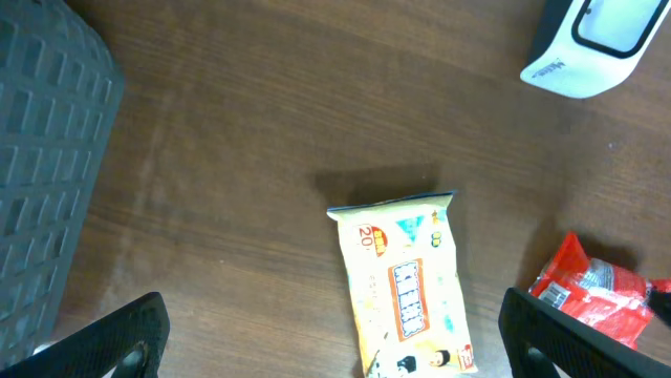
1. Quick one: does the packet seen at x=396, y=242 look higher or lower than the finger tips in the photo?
higher
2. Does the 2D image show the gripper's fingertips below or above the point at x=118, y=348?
above
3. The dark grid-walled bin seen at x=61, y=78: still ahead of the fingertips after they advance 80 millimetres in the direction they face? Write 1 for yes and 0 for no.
1
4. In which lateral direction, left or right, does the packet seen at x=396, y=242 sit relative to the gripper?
right
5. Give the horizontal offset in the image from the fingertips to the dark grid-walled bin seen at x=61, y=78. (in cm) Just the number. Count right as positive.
-19.3
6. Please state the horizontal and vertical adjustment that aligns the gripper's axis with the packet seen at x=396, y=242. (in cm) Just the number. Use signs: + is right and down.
6.1, 12.5
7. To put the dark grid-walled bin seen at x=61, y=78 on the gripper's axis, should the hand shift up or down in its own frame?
up
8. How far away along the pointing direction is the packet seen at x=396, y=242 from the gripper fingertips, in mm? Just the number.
213
